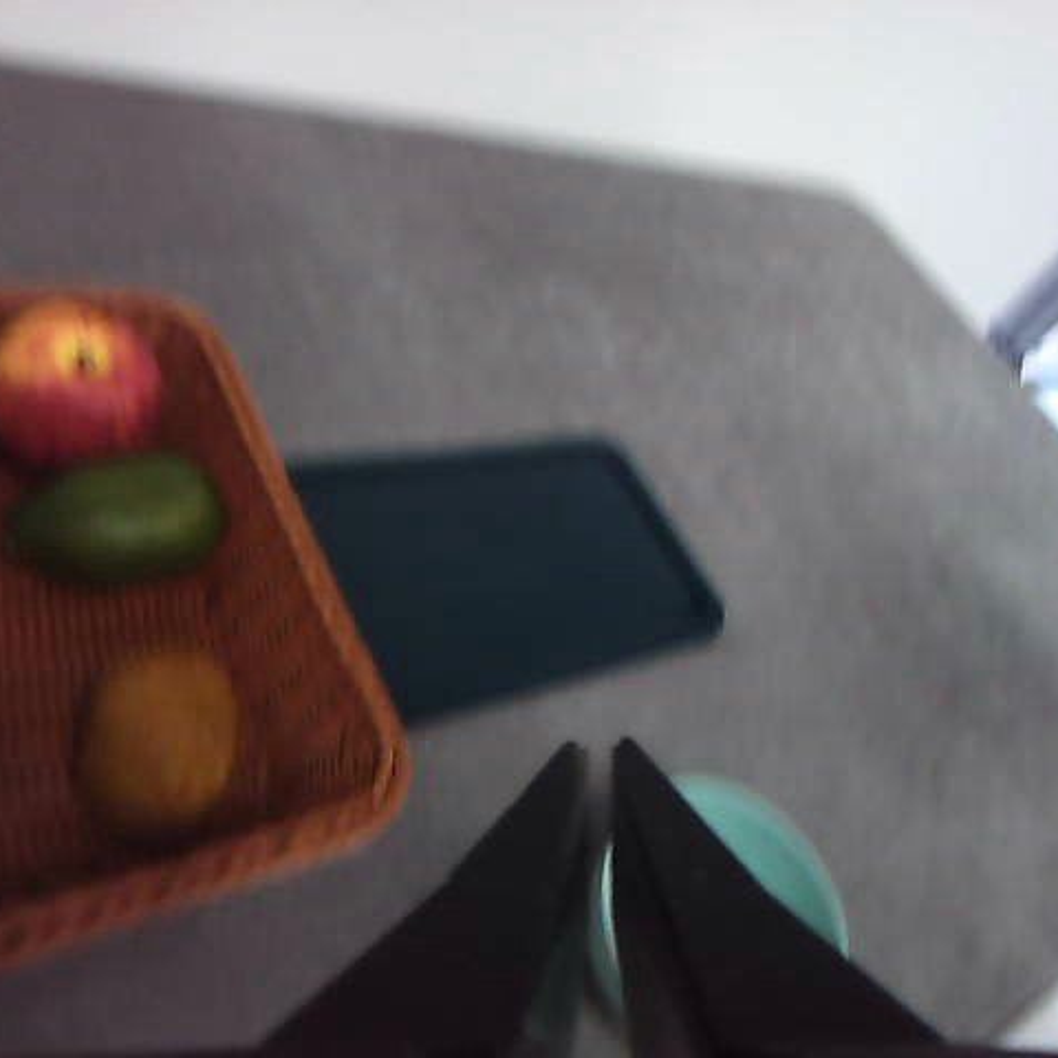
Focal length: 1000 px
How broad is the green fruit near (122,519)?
50 mm
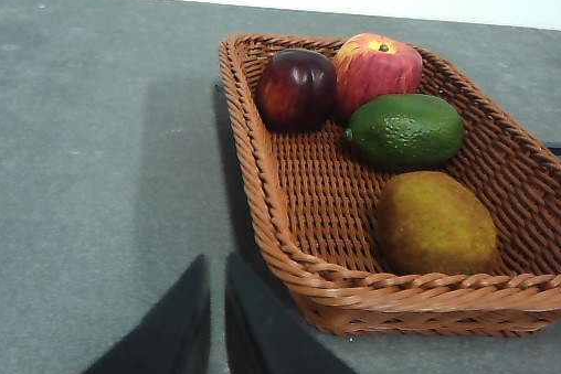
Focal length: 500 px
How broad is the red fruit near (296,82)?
60 mm
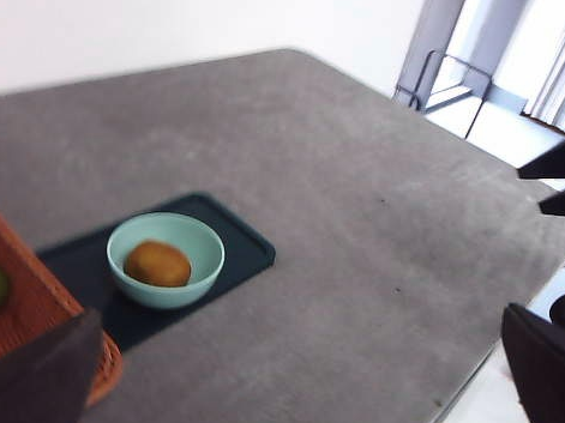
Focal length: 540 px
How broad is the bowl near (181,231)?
120 mm
